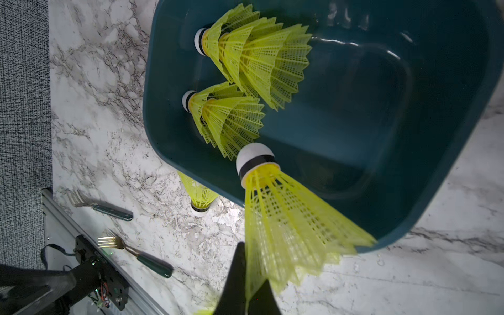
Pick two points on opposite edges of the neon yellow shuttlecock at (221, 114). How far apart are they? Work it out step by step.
True span ≈ 5.9 cm
Edges: (200, 133), (244, 95)
Apparent span = √((244 - 200)² + (133 - 95)²) = 58 px
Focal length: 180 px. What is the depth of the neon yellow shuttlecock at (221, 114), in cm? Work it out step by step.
Depth = focal length · true span / apparent span = 180 · 5.9 / 58 = 18.3 cm
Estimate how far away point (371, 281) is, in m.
0.17
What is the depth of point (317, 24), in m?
0.15
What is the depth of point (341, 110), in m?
0.17
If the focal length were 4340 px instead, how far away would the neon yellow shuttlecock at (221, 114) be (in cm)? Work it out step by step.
Depth = focal length · true span / apparent span = 4340 · 5.9 / 58 = 441.5 cm
